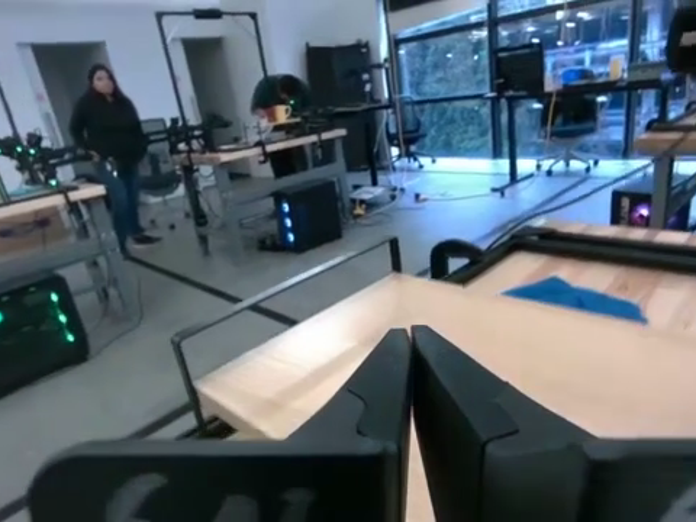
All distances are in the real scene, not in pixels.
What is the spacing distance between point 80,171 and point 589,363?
382.2cm

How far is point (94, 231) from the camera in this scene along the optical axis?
9.667 feet

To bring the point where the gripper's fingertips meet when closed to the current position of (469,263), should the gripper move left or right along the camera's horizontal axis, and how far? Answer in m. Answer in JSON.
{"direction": "right", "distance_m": 0.190}

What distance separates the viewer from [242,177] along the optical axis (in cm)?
408.4

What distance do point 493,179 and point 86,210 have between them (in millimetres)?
3350

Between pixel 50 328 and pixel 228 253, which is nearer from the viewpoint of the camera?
pixel 50 328

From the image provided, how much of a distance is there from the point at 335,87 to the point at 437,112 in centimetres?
138.1

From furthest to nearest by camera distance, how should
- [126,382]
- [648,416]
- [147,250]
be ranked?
1. [147,250]
2. [126,382]
3. [648,416]

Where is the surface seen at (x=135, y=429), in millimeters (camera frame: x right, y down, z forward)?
(-872, 694, 1938)

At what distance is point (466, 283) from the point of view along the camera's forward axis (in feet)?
2.447

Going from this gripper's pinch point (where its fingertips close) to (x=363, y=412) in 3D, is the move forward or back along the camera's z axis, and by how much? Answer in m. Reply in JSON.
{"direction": "back", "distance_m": 0.044}

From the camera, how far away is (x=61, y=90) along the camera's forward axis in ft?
15.705

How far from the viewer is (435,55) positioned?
4.885 m

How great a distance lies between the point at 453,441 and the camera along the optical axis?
72 mm

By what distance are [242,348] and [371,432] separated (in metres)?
2.472

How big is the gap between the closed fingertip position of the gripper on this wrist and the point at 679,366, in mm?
221

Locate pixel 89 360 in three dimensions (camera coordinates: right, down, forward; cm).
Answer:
(-142.0, 54.5, 260.0)

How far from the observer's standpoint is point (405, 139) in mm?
5099

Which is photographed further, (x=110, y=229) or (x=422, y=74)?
(x=422, y=74)

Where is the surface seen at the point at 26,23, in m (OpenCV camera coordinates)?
(-2.981, -2.203, 4.427)

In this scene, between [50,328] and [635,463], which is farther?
[50,328]

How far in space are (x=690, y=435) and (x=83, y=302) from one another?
147.99 inches

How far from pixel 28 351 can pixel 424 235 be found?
8.078 feet

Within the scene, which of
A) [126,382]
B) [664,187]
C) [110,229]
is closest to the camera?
[664,187]

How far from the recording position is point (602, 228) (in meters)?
0.850

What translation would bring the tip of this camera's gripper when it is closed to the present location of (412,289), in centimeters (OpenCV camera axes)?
(3.9, 0.3, 26.8)

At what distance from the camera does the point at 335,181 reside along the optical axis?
3.669 meters
